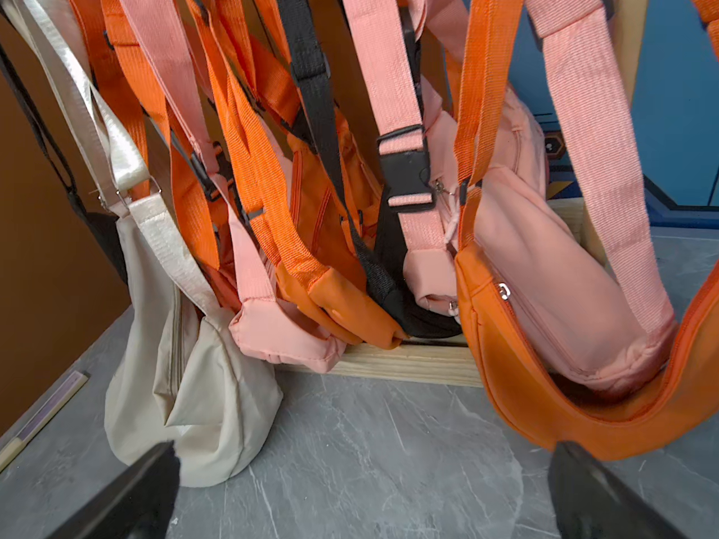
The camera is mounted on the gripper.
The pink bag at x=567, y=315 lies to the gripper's right.
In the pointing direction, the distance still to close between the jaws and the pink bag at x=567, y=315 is 20.6 centimetres.
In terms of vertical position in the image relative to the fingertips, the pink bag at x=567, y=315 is further up.
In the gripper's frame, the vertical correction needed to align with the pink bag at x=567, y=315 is 10.7 centimetres down.
